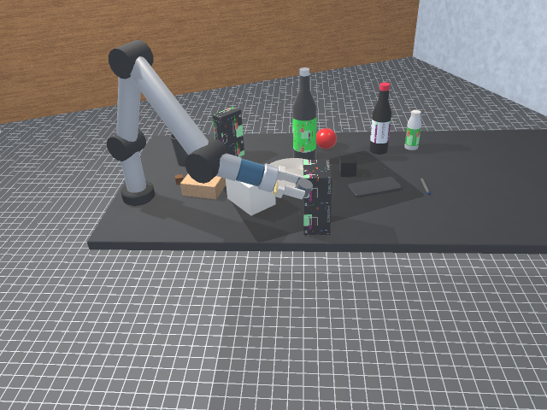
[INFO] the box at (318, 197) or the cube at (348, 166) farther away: cube
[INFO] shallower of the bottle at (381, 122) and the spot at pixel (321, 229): spot at pixel (321, 229)
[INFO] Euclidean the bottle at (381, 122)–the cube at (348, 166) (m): 0.20
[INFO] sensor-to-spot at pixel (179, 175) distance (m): 1.48
